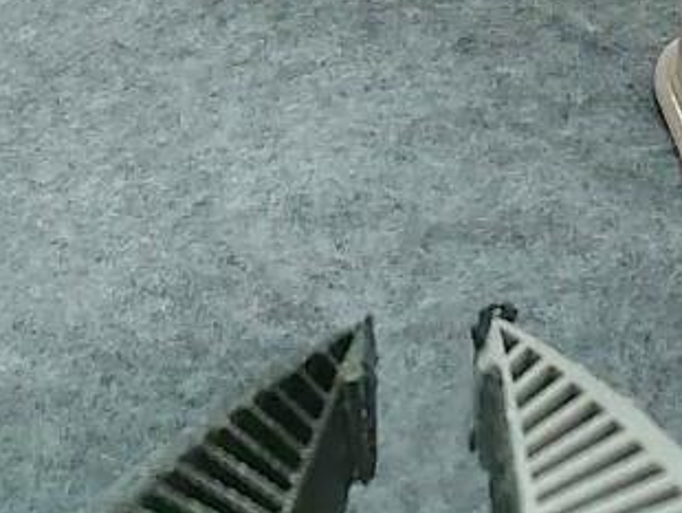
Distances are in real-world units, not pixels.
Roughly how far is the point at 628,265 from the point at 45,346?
0.12 meters

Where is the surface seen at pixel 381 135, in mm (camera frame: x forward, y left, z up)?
(230, -9, 28)

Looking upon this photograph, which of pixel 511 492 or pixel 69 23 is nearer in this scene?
pixel 511 492

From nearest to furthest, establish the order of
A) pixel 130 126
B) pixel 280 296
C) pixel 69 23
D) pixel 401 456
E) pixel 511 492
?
pixel 511 492 → pixel 401 456 → pixel 280 296 → pixel 130 126 → pixel 69 23

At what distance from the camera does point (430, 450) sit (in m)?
0.19

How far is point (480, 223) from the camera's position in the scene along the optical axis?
213mm

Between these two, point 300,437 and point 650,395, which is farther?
point 650,395

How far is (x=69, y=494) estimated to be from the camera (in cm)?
19.1

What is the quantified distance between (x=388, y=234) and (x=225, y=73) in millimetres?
66

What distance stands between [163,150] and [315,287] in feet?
0.18

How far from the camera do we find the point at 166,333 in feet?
0.68

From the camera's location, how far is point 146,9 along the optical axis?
0.27 metres

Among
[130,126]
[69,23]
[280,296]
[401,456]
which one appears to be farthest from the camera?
[69,23]

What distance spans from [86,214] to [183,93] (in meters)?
0.04

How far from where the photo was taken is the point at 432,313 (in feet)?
0.66

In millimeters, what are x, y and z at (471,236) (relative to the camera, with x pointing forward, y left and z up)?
(211, -28, 4)

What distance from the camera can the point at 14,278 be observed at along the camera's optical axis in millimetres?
220

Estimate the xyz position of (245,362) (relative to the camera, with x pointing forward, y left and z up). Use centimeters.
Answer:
(20.1, 1.9, -2.1)

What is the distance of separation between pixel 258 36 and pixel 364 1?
0.03 metres

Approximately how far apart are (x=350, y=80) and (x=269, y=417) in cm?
14.0

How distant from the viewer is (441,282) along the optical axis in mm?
206

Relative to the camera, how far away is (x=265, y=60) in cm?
24.9

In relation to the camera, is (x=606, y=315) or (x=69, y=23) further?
(x=69, y=23)
